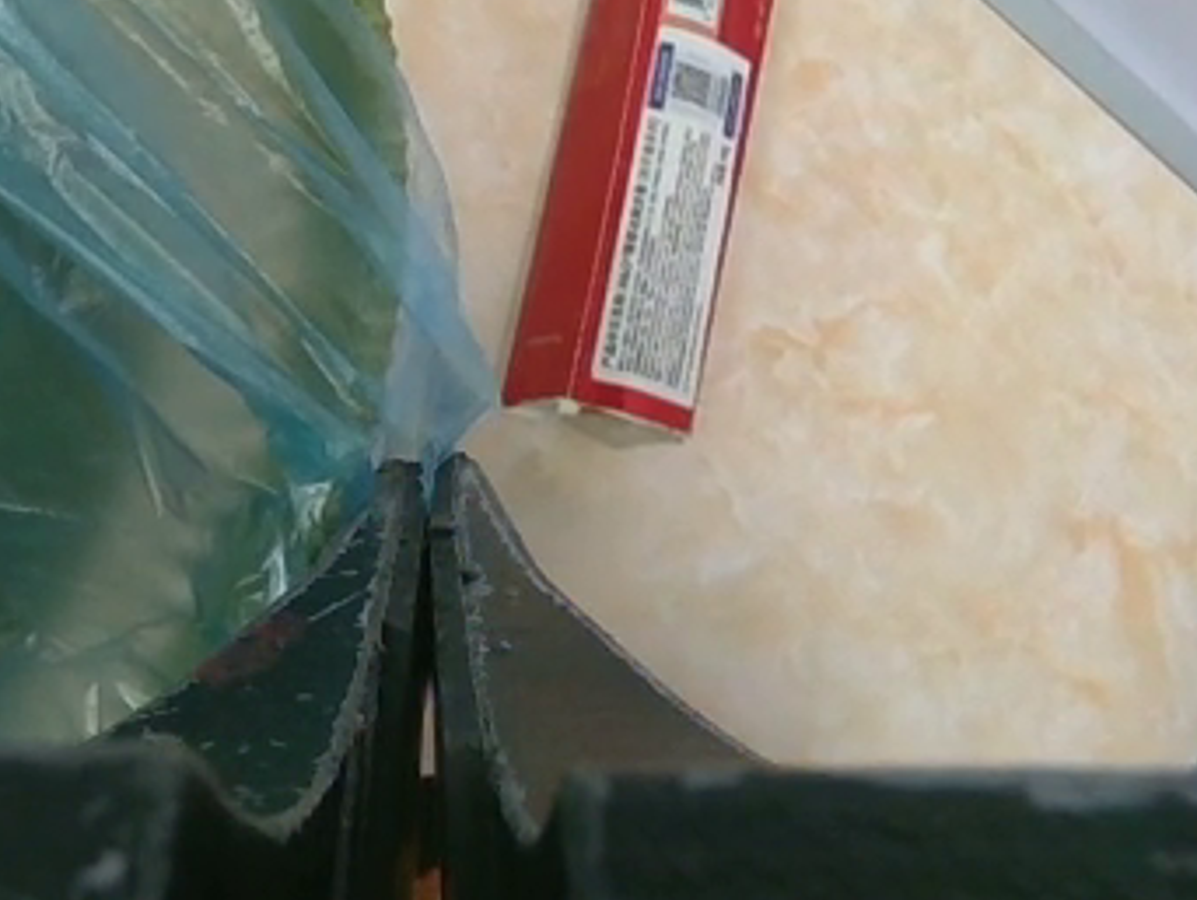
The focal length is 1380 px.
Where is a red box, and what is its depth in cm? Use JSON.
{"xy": [624, 271], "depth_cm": 42.0}
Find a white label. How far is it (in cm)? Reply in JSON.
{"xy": [694, 110], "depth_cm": 44.0}
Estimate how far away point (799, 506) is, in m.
0.486
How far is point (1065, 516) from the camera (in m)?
0.525
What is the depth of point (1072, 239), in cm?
54.7
